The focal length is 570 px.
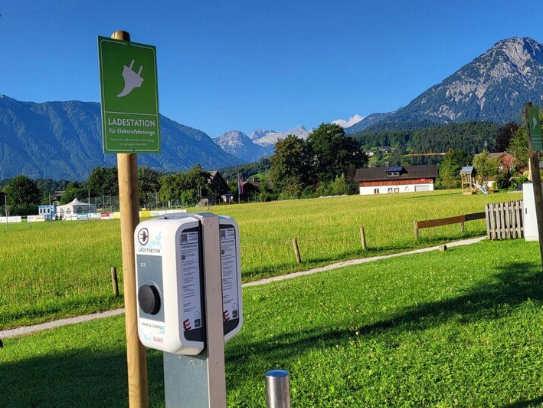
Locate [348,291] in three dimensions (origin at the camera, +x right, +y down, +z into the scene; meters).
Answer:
(1.34, 1.51, 9.82)

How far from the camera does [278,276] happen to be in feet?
49.5

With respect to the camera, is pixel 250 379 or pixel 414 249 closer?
pixel 250 379

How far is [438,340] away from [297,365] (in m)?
1.67

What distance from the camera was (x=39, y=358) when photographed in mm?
7599

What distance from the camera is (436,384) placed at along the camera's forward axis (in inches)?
197

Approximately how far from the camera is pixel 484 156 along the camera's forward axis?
7614cm

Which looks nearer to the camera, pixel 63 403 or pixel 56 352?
pixel 63 403

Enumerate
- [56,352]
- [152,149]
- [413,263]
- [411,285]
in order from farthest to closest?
[413,263] → [411,285] → [56,352] → [152,149]

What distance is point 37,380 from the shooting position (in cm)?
645

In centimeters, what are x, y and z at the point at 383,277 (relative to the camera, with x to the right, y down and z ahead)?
(216, 142, 1094)

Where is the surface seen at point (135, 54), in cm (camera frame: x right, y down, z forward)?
(-88, -97, 371)

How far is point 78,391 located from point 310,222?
30560mm

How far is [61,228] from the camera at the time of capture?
54.3 meters

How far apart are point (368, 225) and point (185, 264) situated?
27010 mm

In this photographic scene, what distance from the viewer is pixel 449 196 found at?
214 feet

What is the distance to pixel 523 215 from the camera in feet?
54.1

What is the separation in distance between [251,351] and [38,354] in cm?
319

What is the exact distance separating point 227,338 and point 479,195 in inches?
2384

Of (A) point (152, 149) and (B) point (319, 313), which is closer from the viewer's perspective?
(A) point (152, 149)

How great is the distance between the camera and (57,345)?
839cm

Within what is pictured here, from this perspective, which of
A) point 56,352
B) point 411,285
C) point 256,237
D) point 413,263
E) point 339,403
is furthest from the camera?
point 256,237

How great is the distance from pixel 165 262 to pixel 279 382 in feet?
2.71
